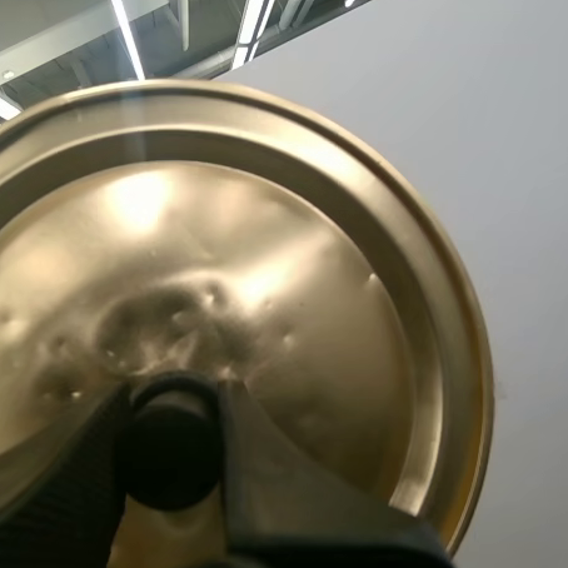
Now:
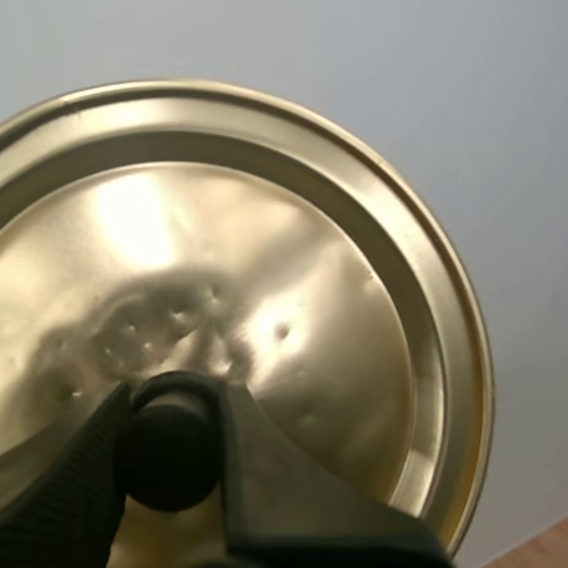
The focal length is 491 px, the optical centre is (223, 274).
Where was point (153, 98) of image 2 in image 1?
moved
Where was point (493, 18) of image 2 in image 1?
[541, 186]
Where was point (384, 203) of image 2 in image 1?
moved
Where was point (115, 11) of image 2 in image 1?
hidden
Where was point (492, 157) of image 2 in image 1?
[547, 306]
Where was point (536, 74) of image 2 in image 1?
out of view
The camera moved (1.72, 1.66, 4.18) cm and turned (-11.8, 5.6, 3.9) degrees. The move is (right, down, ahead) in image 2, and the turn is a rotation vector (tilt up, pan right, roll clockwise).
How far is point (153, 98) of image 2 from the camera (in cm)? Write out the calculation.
In image 1: it moved, so can't triangulate
Estimated depth: about 13.1 cm
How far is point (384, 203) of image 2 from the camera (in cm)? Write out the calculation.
In image 1: it moved, so can't triangulate
Estimated depth: about 13.4 cm
